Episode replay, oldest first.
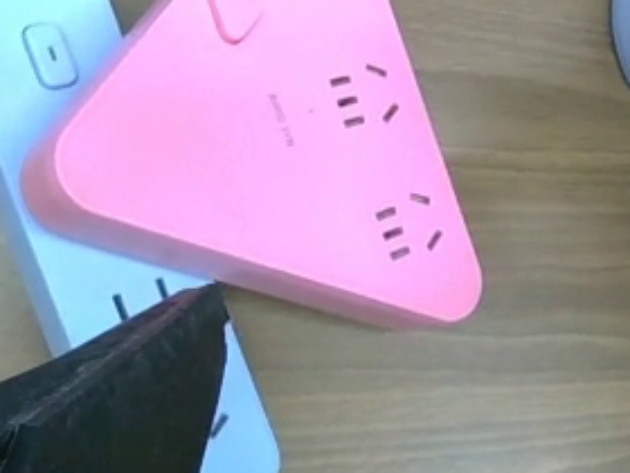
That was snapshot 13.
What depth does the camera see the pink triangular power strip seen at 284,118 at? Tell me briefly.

About 25 centimeters from the camera.

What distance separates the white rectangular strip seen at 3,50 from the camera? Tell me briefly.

That's 25 centimeters.

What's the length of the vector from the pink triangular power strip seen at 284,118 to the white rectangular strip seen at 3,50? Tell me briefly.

The distance is about 7 centimeters.

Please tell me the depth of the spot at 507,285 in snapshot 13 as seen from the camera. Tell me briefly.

31 centimeters.

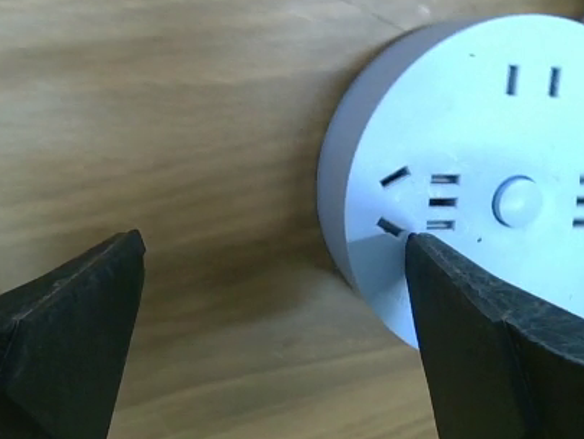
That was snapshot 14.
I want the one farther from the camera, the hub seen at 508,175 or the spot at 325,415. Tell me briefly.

The spot at 325,415 sits farther back.

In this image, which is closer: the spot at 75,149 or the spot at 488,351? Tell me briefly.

The spot at 488,351, by the look of it.

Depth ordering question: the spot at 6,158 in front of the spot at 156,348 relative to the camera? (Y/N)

Y

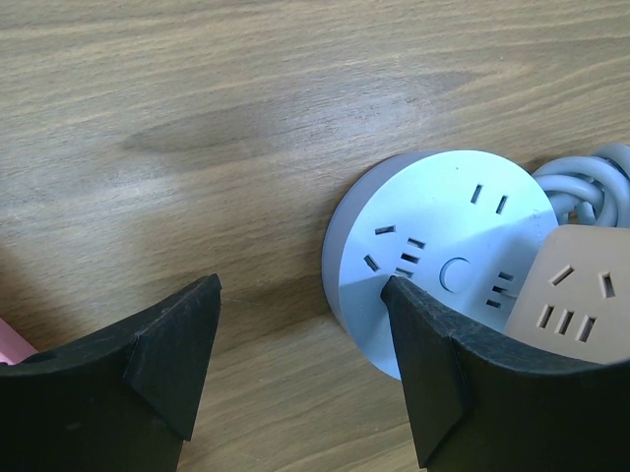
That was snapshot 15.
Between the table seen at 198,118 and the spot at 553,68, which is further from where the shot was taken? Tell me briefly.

I'd go with the spot at 553,68.

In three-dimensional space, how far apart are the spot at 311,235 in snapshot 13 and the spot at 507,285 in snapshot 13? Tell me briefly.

The distance is about 9 centimeters.

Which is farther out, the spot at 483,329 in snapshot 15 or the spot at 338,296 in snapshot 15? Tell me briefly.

Farther: the spot at 338,296 in snapshot 15

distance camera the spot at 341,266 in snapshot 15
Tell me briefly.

14 centimeters, roughly.

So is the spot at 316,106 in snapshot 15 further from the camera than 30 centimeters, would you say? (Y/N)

N

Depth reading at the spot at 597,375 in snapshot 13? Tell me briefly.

About 32 centimeters.

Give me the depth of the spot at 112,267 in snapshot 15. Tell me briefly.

The spot at 112,267 in snapshot 15 sits about 15 centimeters away.

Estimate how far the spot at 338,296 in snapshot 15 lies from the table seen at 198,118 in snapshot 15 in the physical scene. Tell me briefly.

Around 9 centimeters.

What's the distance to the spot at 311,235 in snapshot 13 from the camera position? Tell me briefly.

That's 25 centimeters.

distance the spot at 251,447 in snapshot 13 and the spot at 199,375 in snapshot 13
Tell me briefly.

12 centimeters

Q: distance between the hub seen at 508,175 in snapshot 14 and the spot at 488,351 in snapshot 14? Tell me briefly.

Looks like 7 centimeters.

